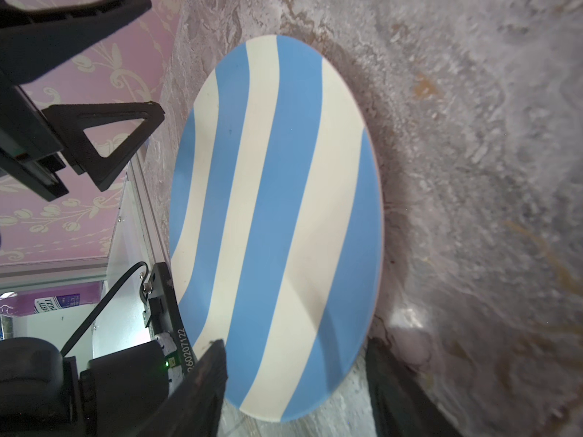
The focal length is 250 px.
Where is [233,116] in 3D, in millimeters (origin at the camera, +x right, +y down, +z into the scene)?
(-39, -64, 164)

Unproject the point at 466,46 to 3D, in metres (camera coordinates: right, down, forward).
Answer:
(0.056, -0.051, 0.077)

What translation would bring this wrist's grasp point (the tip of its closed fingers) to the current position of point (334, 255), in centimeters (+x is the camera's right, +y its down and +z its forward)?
(1.8, -3.4, 0.9)

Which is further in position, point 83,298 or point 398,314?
point 83,298

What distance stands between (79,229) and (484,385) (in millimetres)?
569

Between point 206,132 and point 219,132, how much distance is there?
0.02 metres

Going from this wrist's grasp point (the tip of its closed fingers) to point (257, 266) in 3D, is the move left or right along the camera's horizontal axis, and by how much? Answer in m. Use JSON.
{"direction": "left", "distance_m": 0.020}

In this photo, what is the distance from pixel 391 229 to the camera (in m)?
0.09

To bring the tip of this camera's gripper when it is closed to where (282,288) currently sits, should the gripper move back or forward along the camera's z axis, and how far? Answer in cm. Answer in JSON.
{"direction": "forward", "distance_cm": 3.4}

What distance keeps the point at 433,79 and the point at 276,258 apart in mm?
100

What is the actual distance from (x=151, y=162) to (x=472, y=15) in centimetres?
33.2

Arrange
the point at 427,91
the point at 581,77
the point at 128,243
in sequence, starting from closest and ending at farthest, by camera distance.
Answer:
the point at 581,77, the point at 427,91, the point at 128,243

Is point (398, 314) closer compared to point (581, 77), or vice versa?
point (581, 77)

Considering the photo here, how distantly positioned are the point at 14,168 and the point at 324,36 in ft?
0.57

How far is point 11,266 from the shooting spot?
0.42 metres

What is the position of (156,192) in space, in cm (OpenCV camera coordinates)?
(-16.2, -2.9, 29.6)

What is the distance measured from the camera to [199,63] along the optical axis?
0.21 metres

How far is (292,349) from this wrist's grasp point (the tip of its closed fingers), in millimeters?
30

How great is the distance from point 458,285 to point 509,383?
0.03 meters

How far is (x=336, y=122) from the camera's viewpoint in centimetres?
10.0

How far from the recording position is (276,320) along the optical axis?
0.13 metres

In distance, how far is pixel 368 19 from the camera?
0.10 meters

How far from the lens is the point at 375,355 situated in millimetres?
84

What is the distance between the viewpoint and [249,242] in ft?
0.50

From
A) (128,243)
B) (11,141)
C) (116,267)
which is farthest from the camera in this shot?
(116,267)

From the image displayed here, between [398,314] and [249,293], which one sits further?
[249,293]

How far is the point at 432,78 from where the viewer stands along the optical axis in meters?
0.08
